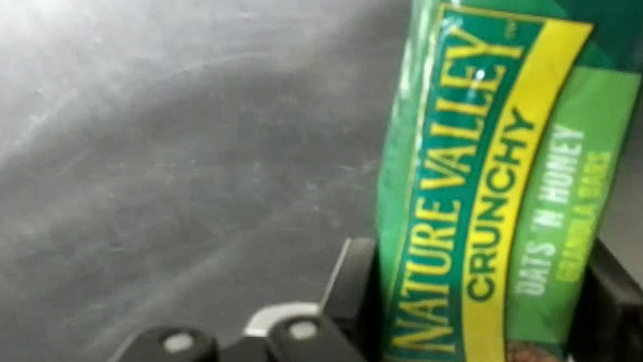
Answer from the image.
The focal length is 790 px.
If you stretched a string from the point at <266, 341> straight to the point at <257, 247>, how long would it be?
approximately 95 millimeters
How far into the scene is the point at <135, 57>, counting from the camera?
approximately 199 millimeters
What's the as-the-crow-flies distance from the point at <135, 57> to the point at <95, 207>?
approximately 44 millimeters
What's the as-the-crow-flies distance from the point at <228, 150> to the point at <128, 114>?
approximately 27 millimeters
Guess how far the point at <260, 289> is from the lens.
approximately 221 millimeters
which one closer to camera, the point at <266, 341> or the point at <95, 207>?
the point at <266, 341>
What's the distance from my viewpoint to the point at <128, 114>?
approximately 205 millimeters
